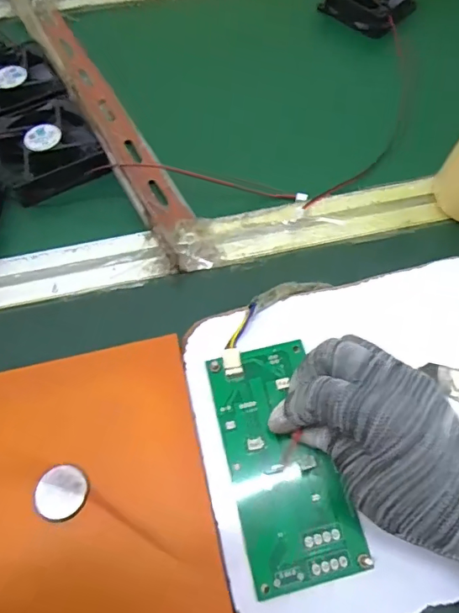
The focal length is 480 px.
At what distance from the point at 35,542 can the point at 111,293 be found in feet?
0.548

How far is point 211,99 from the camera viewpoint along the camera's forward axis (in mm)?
484

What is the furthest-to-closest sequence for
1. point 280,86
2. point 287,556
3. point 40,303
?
point 280,86 > point 40,303 > point 287,556

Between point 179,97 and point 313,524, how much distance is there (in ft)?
1.302

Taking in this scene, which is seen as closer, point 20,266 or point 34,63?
point 20,266

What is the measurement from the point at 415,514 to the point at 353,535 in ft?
0.187

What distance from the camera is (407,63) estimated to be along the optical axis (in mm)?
474

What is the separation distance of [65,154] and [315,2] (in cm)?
32.4

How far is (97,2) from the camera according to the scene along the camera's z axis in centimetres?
50.2

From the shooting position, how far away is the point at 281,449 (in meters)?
0.288

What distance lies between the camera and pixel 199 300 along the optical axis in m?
0.388

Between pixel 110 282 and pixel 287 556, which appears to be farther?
pixel 110 282

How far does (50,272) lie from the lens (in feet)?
1.192

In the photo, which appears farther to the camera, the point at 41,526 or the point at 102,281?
the point at 102,281

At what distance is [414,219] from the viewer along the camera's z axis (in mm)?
383

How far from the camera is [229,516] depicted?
0.276 meters

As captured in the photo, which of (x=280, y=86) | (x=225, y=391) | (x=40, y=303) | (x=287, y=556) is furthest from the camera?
(x=280, y=86)

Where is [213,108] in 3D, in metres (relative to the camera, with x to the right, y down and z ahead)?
(-0.017, -0.204, 0.486)

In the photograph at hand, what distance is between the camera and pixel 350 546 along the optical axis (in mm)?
267

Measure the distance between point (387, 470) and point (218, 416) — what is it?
10.8 centimetres

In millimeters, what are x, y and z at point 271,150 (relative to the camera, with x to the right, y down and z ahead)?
(46, -169, 512)

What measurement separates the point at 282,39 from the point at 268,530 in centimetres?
47.4

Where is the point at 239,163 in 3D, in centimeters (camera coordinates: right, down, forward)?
(1.0, -15.2, 50.1)
